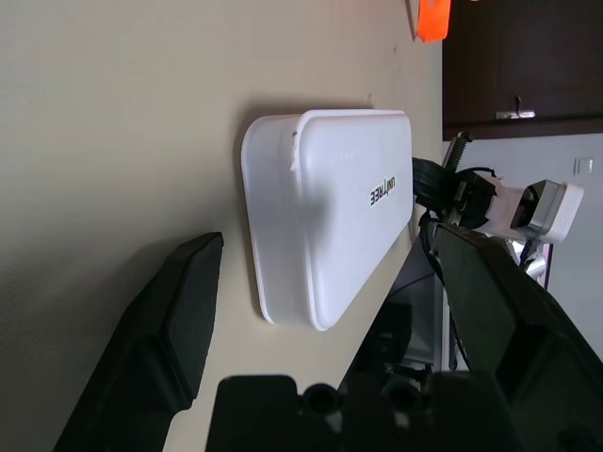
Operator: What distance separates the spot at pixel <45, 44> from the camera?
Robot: 0.076 m
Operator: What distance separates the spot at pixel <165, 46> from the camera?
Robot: 0.104 m
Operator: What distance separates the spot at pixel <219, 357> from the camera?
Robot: 0.138 m
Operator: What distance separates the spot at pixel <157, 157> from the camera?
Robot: 0.105 m
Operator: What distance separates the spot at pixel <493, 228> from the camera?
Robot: 0.360 m
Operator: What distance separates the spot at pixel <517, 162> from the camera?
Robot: 2.037 m
